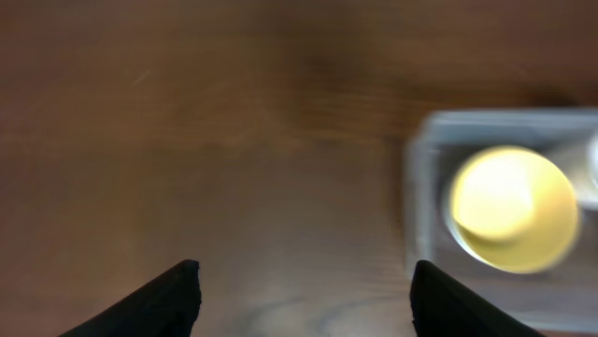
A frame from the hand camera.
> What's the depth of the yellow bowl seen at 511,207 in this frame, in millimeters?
340 mm
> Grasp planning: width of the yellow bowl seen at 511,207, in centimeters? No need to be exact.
13 cm
